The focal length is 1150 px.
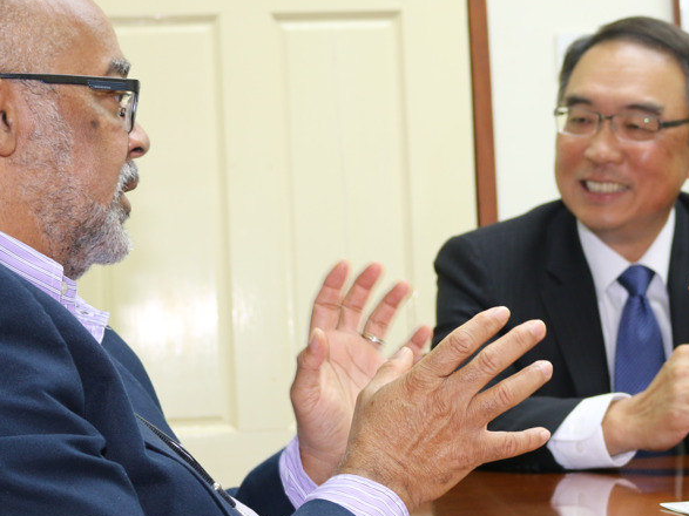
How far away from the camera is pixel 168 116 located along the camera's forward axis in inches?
127

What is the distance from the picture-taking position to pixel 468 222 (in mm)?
3282

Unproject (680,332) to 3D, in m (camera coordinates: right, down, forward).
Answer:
(0.64, 0.14, 2.16)

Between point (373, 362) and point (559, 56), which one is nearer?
point (373, 362)

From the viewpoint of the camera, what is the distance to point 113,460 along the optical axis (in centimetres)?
103

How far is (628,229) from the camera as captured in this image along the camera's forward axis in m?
2.32

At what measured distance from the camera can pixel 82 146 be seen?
3.98ft

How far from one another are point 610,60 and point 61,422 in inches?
70.2

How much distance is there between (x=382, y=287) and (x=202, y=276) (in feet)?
1.64

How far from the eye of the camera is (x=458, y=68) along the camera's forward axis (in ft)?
10.9

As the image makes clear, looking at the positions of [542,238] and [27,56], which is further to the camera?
[542,238]

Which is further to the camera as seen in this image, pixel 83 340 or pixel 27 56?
pixel 27 56

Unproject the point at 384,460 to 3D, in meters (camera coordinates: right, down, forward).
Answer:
(0.04, 0.18, 1.03)

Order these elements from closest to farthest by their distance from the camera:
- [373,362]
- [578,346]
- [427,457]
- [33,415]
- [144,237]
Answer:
[33,415]
[427,457]
[373,362]
[578,346]
[144,237]

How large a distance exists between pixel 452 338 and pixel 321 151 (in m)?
2.29

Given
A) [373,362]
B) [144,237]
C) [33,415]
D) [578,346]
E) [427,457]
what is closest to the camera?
[33,415]

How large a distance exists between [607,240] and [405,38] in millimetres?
1198

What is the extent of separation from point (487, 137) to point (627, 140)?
1.00 meters

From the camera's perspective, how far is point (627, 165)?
7.51ft

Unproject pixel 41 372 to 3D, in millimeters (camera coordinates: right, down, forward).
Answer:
(-231, 88, 886)

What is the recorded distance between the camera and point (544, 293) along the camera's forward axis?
7.13 ft

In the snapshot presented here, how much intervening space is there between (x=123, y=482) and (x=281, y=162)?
2.40 m

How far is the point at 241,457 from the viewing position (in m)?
3.18
